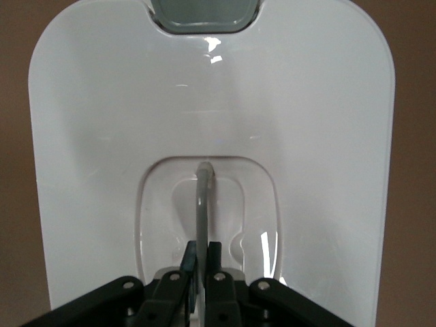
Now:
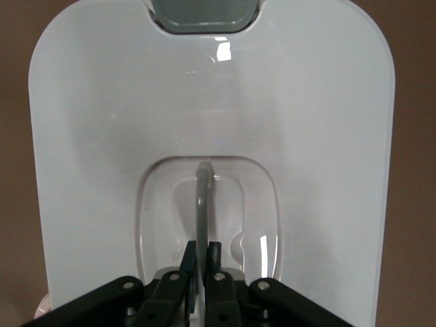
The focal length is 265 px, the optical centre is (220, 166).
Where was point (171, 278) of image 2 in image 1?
on the gripper
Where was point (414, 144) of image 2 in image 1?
[409, 206]
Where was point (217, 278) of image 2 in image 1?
on the gripper
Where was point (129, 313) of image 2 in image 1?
on the gripper
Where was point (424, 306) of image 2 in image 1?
out of view
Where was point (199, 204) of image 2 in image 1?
moved
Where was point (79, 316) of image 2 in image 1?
on the gripper
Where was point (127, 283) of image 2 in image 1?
on the gripper
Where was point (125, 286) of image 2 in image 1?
on the gripper
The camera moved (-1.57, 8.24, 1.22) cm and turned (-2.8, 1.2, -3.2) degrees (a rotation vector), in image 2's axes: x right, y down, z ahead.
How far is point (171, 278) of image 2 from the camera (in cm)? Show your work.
Match in image 1: it moves with the camera, so can't triangulate
Depth ≈ 11.7 cm
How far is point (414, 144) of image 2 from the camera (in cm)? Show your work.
Match in image 1: (409, 206)
Lens distortion: small
Without the rotation = (409, 206) rotated by (2.8, -1.2, 3.2) degrees = (397, 202)
Shift in y = 202 - 144 = 58 px
Pixels from centre = 202 - 166 = 36 px
Depth = (focal length · move down - pixels from centre · move ahead) / shift = (265 · 8.24 - 36 · 1.22) / 58 = (2183.6 - 43.92) / 58 = 2139.68 / 58 = 36.9 cm
